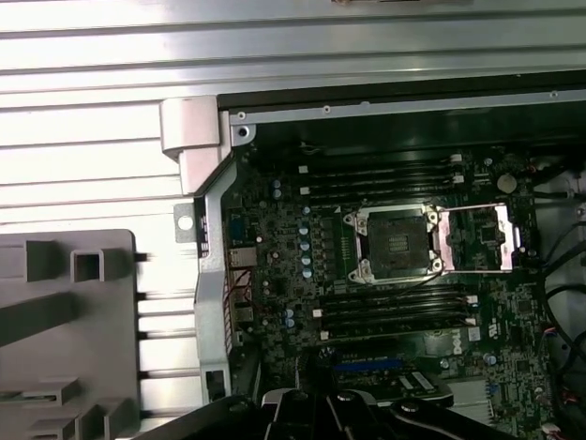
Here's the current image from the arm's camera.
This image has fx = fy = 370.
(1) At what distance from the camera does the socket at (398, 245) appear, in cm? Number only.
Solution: 36
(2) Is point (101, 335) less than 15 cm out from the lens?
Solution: no
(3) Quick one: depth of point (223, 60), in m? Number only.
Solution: 0.39
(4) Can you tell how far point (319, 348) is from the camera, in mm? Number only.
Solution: 356
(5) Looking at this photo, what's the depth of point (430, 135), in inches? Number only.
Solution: 12
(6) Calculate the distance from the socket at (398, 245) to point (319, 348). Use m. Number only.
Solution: 0.13
